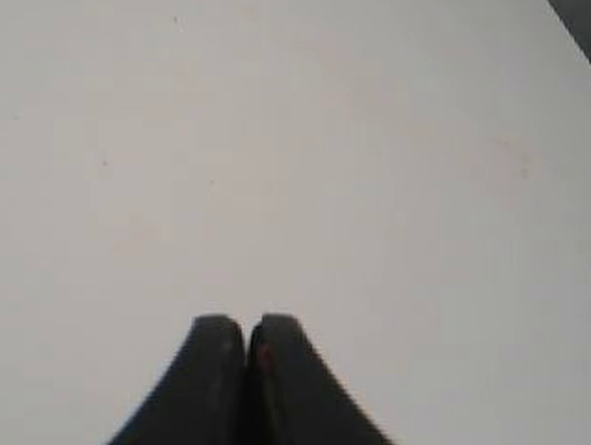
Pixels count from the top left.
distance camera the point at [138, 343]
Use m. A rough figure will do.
Looks like 0.36 m.
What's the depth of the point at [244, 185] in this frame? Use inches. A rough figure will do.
It's about 18 in away.
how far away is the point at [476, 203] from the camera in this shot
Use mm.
Depth: 474 mm.
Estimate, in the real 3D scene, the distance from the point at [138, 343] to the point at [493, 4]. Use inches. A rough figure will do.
The distance is about 17 in.
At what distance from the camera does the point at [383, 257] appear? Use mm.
Estimated at 429 mm.
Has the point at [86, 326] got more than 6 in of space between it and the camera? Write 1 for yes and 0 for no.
1
